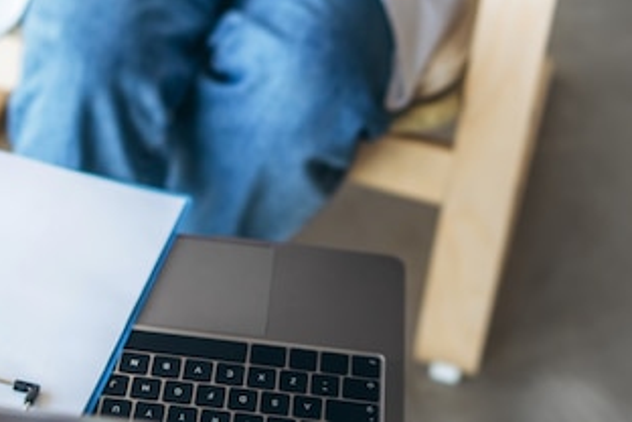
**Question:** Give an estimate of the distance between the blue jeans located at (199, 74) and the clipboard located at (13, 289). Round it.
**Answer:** I'd say 46 cm.

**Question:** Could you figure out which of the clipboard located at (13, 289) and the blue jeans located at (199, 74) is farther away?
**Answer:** The blue jeans.

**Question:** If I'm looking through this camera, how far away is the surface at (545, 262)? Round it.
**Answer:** It's about 225 cm away.

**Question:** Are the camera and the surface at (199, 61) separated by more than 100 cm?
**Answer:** Yes

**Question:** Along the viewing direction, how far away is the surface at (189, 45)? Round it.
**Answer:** 186 cm from the camera.

